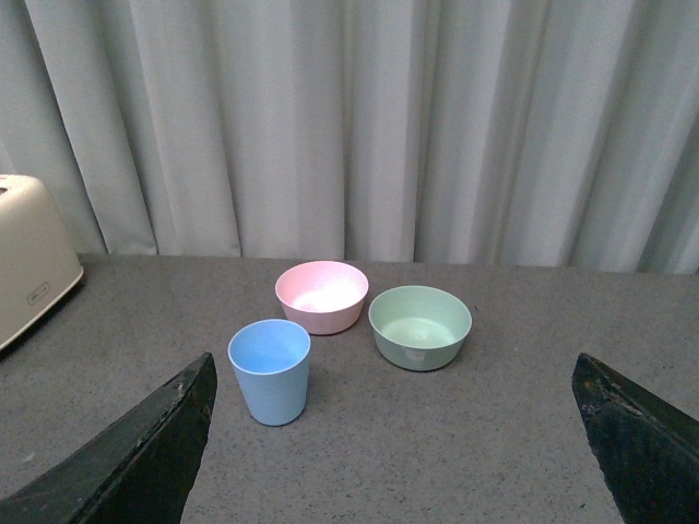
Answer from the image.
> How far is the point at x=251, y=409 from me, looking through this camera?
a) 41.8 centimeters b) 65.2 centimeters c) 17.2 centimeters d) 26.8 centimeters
a)
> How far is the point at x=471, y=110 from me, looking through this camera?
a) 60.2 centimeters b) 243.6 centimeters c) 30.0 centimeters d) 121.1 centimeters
a)
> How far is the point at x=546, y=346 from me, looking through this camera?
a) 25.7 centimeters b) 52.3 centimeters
b)
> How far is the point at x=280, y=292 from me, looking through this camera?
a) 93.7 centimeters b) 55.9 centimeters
b)
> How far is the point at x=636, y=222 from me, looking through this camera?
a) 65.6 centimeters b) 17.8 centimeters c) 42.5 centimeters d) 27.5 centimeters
a)
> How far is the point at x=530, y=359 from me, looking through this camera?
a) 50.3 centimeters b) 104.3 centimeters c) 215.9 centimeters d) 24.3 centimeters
a)
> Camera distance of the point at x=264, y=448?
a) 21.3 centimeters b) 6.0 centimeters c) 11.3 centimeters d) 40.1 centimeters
d)
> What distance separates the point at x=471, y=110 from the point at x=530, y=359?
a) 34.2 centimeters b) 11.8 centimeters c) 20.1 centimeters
a)
